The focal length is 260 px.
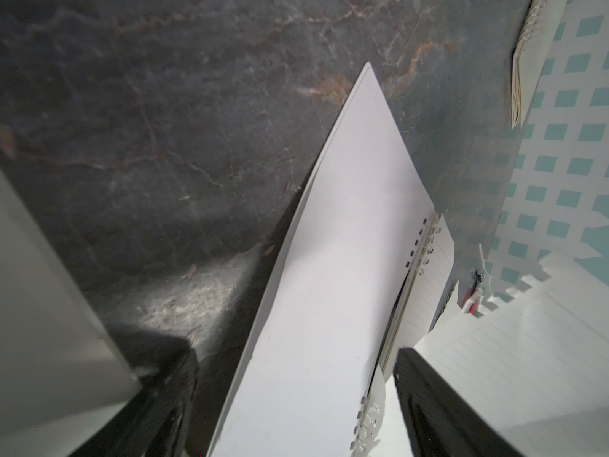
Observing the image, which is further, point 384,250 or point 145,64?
point 384,250

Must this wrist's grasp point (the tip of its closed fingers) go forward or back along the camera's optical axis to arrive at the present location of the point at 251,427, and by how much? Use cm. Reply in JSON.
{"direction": "forward", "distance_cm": 3.0}

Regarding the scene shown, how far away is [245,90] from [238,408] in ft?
0.414

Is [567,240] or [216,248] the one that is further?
[567,240]

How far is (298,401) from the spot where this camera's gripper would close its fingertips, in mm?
64

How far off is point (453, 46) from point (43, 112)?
0.241m

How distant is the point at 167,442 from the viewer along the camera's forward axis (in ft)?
0.257

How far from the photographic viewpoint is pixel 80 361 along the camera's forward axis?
0.069 meters

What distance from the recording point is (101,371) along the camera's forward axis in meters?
0.073

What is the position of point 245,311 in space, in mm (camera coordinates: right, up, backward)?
(-26, -33, -109)

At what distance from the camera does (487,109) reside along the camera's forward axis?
296 mm

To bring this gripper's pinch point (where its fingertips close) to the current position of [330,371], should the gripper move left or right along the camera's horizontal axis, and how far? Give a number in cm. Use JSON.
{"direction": "right", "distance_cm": 2.1}

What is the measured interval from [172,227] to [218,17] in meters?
0.060

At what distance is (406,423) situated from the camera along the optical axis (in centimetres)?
8.9

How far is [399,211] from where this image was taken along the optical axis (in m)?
0.191

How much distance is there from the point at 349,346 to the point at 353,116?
13.5cm

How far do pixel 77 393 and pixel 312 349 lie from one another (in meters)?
0.103

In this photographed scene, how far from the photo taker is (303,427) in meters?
0.154

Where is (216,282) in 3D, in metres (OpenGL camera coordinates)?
(-0.034, -0.019, -0.095)

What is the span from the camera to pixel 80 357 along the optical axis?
0.068m

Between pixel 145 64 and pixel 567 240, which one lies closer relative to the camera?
pixel 145 64

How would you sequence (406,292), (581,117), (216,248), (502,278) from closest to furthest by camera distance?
(216,248), (406,292), (581,117), (502,278)

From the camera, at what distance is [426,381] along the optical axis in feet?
0.259

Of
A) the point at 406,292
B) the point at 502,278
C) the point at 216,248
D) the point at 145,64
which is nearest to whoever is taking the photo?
the point at 145,64

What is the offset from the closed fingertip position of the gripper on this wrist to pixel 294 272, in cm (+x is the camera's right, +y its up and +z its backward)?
(0.0, 2.8, -2.8)

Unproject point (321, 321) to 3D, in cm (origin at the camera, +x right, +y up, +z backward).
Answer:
(0.9, -4.9, -14.5)
